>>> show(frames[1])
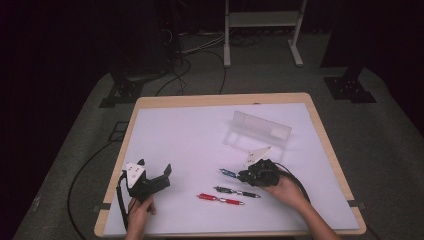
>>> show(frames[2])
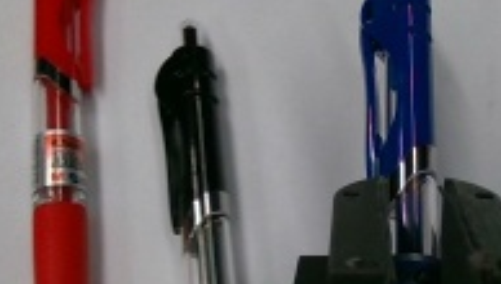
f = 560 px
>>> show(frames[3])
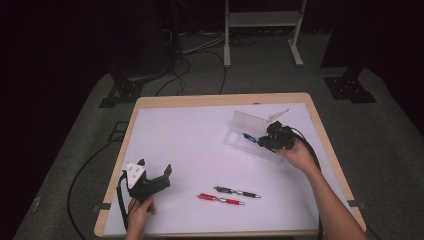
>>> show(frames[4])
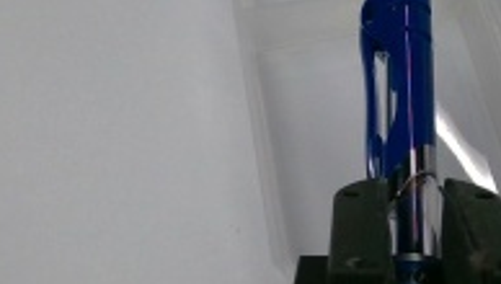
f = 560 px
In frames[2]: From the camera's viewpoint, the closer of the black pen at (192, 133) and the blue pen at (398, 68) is the blue pen.
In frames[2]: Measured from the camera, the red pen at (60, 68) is 161 millimetres away.
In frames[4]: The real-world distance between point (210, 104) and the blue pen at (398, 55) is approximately 82 millimetres.
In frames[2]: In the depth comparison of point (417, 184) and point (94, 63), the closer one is point (417, 184).
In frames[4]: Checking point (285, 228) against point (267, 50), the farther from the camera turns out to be point (267, 50).
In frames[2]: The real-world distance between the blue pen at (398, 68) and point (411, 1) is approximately 14 millimetres.
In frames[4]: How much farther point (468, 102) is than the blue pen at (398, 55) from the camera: 57 millimetres.
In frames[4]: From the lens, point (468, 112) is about 161 millimetres away.
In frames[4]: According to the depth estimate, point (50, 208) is 171 millimetres from the camera.
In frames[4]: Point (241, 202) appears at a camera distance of 162 millimetres.
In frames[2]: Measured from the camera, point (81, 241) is 140 millimetres away.
